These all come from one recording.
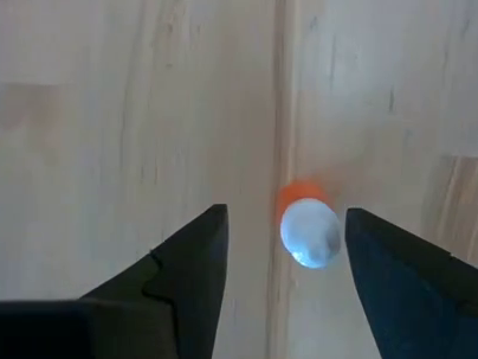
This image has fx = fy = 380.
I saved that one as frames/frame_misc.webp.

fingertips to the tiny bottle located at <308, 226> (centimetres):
0.6
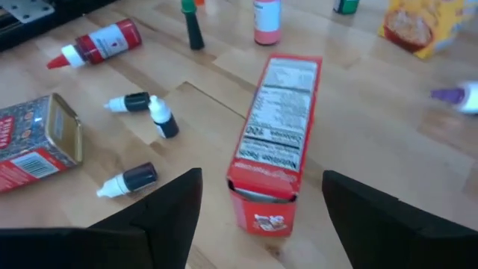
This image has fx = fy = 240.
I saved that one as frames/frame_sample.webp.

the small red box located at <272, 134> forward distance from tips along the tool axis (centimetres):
4.2
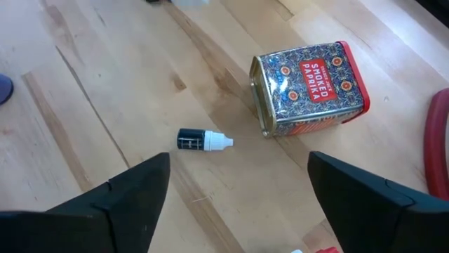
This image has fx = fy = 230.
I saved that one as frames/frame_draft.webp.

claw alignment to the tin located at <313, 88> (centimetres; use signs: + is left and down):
[-6.2, -2.0]
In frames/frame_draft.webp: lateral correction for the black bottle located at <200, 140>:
left
